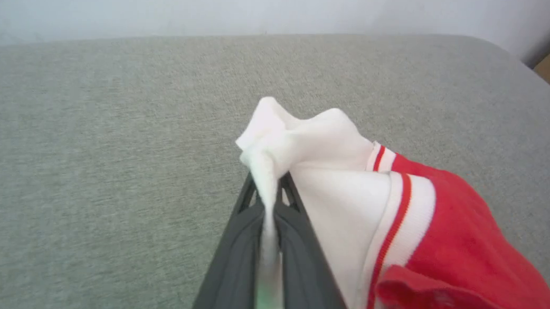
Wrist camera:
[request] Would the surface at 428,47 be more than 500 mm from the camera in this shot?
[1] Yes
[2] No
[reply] 2
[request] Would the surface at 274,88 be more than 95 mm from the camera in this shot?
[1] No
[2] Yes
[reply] 2
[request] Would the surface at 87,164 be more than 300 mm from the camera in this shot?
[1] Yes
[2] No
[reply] 2
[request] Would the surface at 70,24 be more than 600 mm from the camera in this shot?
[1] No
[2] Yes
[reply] 1
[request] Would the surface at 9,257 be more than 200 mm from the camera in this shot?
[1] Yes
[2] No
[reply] 2
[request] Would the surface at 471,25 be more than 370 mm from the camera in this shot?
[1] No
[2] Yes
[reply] 2
